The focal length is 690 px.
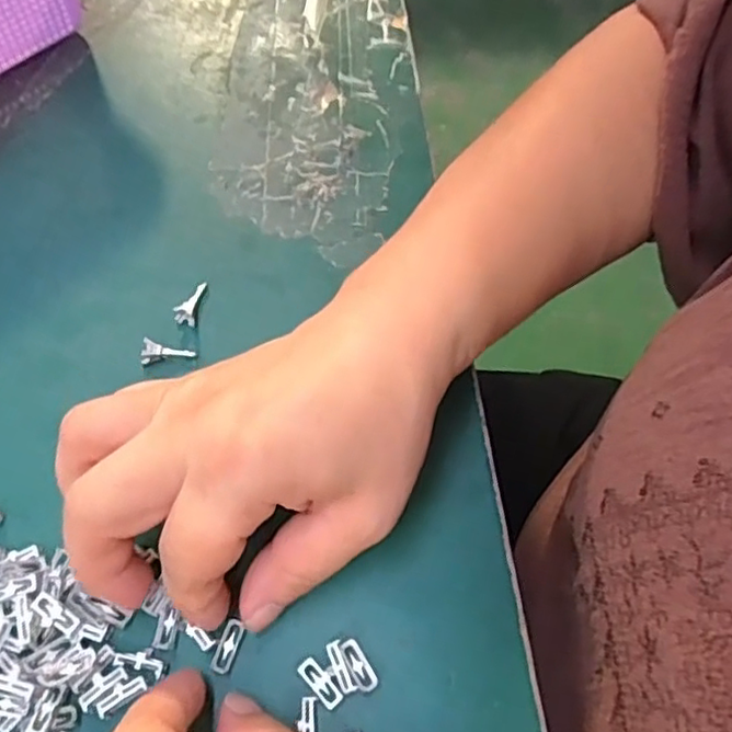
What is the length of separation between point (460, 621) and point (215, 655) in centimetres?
8.2

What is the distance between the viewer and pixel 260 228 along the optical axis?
12.10 inches

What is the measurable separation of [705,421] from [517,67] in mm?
1324

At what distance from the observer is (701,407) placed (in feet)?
0.692

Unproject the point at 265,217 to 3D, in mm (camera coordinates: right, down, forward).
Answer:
(-45, -67, 309)

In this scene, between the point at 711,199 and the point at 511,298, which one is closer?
the point at 511,298

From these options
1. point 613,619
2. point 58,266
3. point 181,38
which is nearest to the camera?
point 613,619

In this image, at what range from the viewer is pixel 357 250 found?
0.302m

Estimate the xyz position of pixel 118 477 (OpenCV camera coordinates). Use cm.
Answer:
(-7.1, 3.2, 19.7)

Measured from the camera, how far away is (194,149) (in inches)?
12.96

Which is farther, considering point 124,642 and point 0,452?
point 0,452

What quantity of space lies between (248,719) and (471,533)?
9.5cm

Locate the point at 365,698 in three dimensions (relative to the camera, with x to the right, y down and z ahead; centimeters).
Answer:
(0.0, 10.6, 21.9)

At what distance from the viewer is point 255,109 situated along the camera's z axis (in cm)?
33.9

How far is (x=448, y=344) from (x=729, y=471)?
90mm

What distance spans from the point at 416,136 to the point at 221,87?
0.102 m

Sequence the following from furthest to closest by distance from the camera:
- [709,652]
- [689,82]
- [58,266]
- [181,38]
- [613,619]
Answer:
[181,38]
[58,266]
[689,82]
[613,619]
[709,652]

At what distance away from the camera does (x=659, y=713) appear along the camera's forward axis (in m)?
0.197

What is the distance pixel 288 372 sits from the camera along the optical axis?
0.208 m

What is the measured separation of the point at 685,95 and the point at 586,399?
0.915 ft

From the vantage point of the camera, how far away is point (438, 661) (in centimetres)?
22.6

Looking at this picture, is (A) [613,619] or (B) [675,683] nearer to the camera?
(B) [675,683]

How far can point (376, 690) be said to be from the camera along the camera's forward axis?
0.220 m
